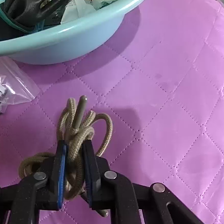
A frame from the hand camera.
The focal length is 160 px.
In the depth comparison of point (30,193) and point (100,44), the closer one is point (30,193).
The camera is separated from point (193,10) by 224 mm.
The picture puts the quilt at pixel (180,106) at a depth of 180 mm.
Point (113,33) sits 189 mm from the camera.
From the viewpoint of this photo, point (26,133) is 170 mm away.
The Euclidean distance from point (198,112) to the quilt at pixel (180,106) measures 27 mm.
